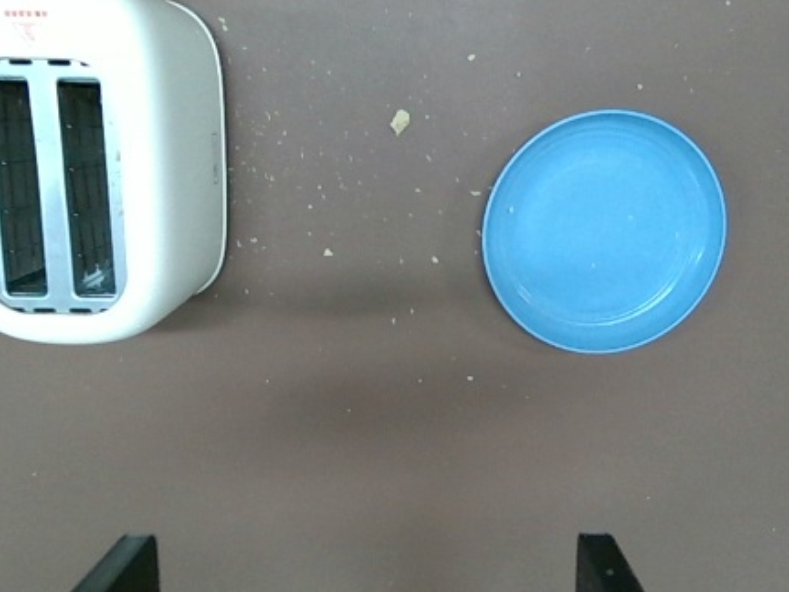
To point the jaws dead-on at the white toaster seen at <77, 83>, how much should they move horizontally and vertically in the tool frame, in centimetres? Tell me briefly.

Shift 18.7 cm to the left and 15.6 cm up.

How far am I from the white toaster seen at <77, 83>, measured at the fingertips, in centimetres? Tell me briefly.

Around 35.6 cm to the white toaster seen at <77, 83>.

